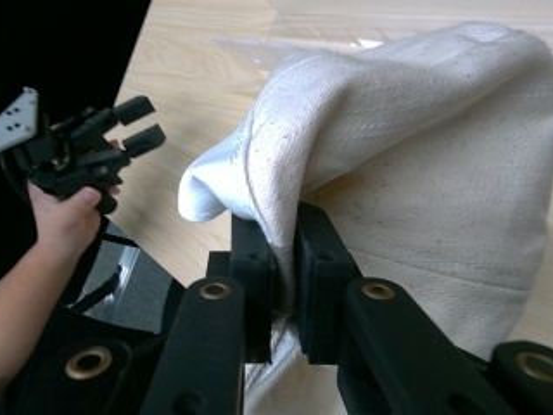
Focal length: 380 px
**Between the spot at <68, 274> and the cap at pixel <432, 146>, which is at greater depth?
A. the spot at <68, 274>
B. the cap at pixel <432, 146>**
A

**Which is nearer in depth, the spot at <320, 26> or the spot at <349, 204>?
A. the spot at <320, 26>
B. the spot at <349, 204>**
B

**Distance from camera to the spot at <253, 203>: does it exceed 2 inches?
A. No
B. Yes**
B

